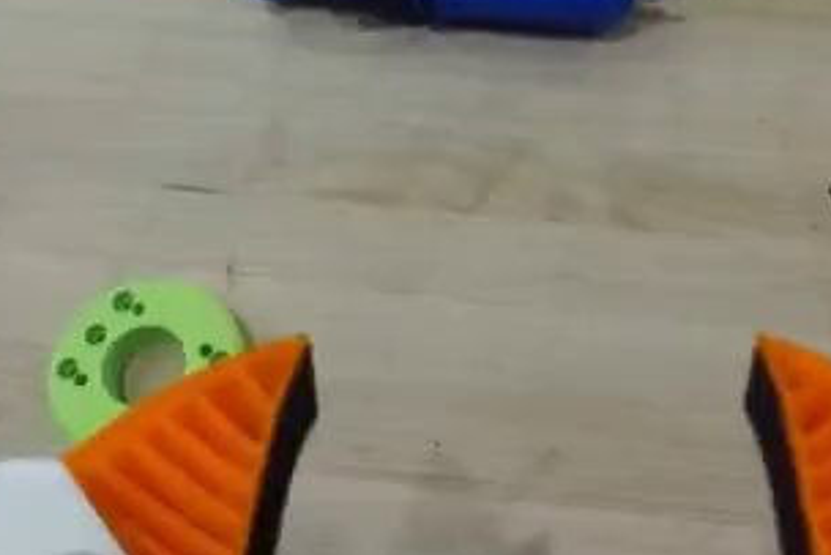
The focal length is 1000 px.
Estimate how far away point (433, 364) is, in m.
0.487
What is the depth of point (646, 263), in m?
0.490
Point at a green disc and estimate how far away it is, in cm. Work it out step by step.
Location: (146, 310)
Edges: (48, 391), (216, 299)
Apparent span = √((216 - 48)² + (391 - 299)²) = 192 px
Actual span ≈ 8.4 cm
Distance = focal length · actual span / apparent span = 1000 · 8.4 / 192 = 43.8 cm
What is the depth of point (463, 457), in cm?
47.9
